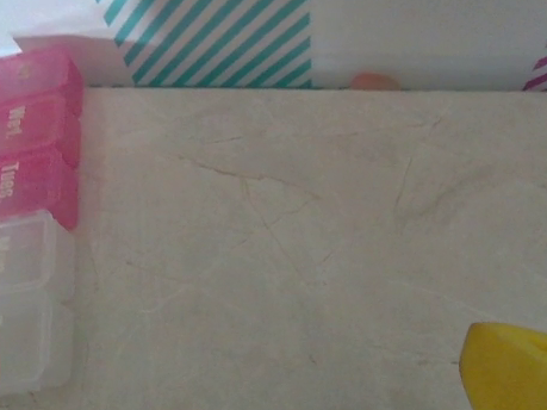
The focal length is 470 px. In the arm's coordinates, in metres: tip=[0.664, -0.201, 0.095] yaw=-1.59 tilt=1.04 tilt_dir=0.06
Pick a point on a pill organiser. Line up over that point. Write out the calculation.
Pill organiser: at (22, 206)
Spot straight below the gripper: (254, 395)
Error right in the picture ≈ -0.081 m
Error up in the picture ≈ 0.061 m
Picture right, in the arm's axes = (cos(yaw), sin(yaw)) = (cos(-1.59), sin(-1.59)) = (-0.019, -1.000)
Picture up, in the arm's axes = (-sin(yaw), cos(yaw)) = (1.000, -0.019)
Move = error right × picture right + error up × picture up = -0.081 × (-0.019, -1.000) + 0.061 × (1.000, -0.019) = (0.063, 0.080) m
New position = tip + move = (0.664, -0.201) + (0.063, 0.080) = (0.727, -0.121) m
Distance to move = √(0.063² + 0.080²) = 0.102 m
Lined up before moving (within 0.02 m)? 0.102 ≥ 0.02, so no
